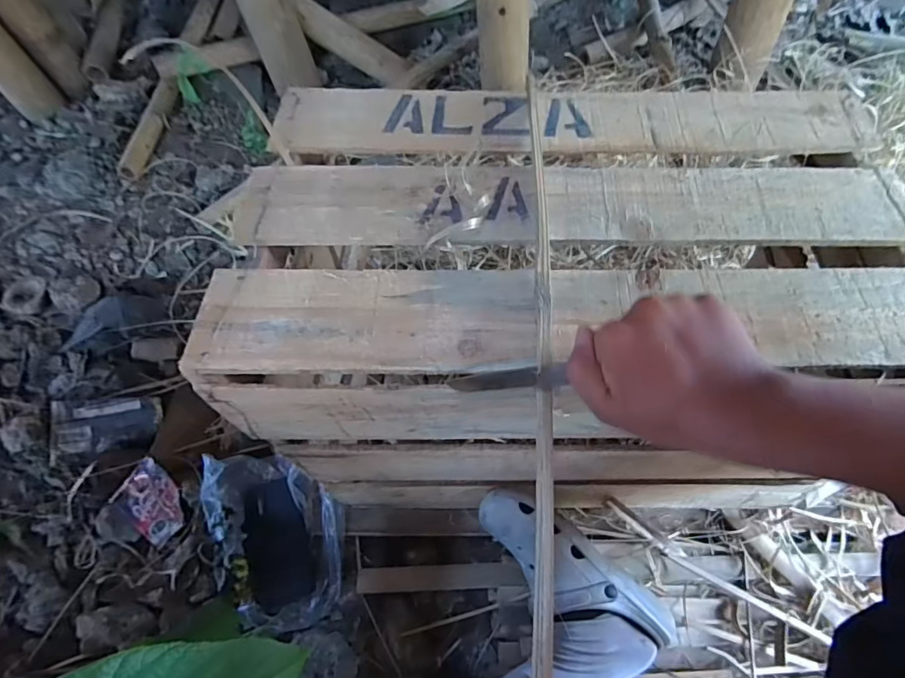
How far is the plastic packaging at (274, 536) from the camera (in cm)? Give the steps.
Edges: (274, 457), (274, 636)
Physical size ≈ 23.6 cm
Size in the image = 636 - 457 = 179 px
Focal length ≈ 480 px
Depth = focal length * physical size / size in the image = 480 * 23.6 / 179 = 63.3 cm
